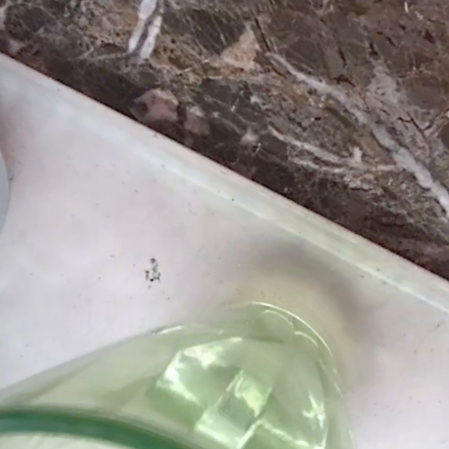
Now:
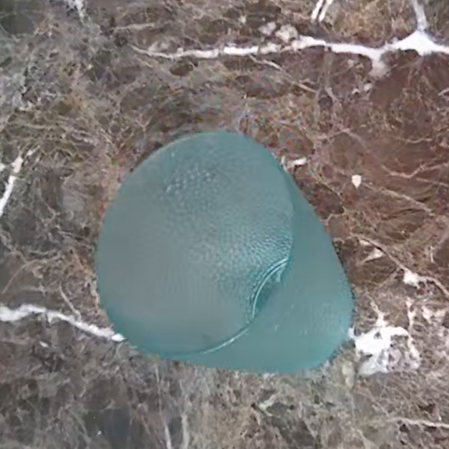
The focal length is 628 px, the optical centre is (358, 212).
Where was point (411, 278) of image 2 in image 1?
out of view
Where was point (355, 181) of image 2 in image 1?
out of view
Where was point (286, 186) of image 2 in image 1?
out of view
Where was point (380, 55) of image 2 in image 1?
out of view
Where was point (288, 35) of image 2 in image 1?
out of view
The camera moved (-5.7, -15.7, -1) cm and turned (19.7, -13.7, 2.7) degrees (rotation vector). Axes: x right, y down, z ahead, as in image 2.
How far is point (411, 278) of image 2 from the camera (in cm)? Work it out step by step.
Same point in image 1: out of view, so can't triangulate
Depth ≈ 31.7 cm
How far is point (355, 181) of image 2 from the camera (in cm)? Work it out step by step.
Same point in image 1: out of view, so can't triangulate
Depth ≈ 34.3 cm
